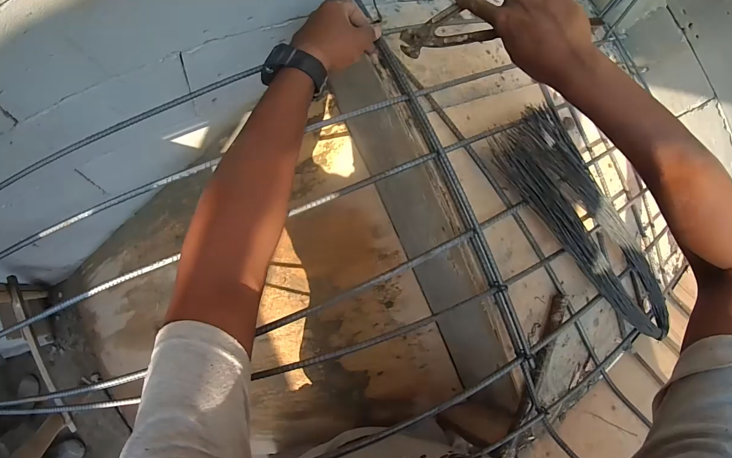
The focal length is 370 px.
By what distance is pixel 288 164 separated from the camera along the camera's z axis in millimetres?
340

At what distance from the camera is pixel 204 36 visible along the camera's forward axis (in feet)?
1.321

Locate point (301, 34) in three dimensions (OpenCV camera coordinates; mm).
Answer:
(-75, -227, 387)

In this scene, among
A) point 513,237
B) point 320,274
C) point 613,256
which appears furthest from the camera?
point 320,274

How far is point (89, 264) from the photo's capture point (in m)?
1.007

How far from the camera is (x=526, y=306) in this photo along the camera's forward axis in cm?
46.5

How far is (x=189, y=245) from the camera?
295mm

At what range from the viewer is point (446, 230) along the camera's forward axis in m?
0.479

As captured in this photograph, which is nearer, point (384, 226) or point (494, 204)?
point (494, 204)

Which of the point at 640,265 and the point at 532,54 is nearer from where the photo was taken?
the point at 532,54

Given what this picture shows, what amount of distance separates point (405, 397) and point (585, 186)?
48.4 centimetres

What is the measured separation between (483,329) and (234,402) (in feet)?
1.197

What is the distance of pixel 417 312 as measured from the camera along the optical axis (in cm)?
62.6

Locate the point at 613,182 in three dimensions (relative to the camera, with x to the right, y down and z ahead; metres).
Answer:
(0.456, -0.075, 0.563)

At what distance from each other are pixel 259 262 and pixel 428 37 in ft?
1.039

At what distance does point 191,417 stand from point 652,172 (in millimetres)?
397

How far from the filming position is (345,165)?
2.104ft

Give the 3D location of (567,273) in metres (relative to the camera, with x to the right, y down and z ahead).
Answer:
(0.305, 0.072, 0.500)

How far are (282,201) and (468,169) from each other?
0.259 metres

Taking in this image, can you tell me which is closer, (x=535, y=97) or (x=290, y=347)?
(x=535, y=97)

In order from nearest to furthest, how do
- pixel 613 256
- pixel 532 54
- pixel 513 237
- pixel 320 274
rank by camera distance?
pixel 532 54 → pixel 513 237 → pixel 613 256 → pixel 320 274

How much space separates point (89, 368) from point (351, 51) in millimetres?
1477

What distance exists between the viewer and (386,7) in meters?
0.494
